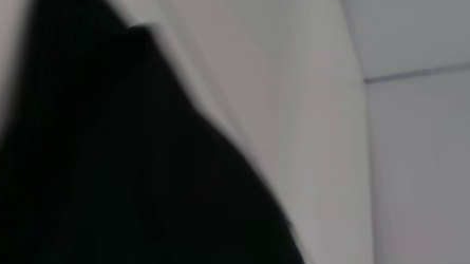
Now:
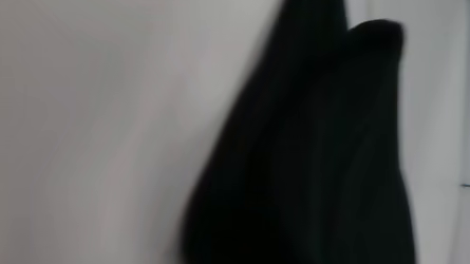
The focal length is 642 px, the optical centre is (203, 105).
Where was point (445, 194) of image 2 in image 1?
[339, 102]
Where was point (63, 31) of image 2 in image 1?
out of view
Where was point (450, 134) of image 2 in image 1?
[327, 46]
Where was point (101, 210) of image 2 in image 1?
out of view
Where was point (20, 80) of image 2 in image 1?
out of view
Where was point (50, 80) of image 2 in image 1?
out of view
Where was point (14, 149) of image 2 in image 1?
out of view
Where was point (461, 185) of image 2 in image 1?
[362, 82]
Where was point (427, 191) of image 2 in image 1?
[310, 113]
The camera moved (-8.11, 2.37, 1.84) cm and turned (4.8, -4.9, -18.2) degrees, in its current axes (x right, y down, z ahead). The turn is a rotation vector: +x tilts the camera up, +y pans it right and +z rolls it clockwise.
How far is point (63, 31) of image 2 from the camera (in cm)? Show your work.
In image 1: out of view, so can't triangulate
Estimated depth ≈ 13.4 cm
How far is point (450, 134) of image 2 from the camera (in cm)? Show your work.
In image 1: (327, 46)
Lens distortion: small
Corrected for the turn = (327, 46) rotated by (-4.8, 4.9, 18.2) degrees = (388, 150)
Disparity in x = 388 - 450 = -62 px
Pixels from centre = 388 - 203 = 185 px
Depth = (focal length × move right - pixels from centre × move ahead) / disparity = (642 × (-8.11) - 185 × 1.84) / (-62) = (-5206.62 - 340.4) / (-62) = -5547.02 / (-62) = 89.5 cm
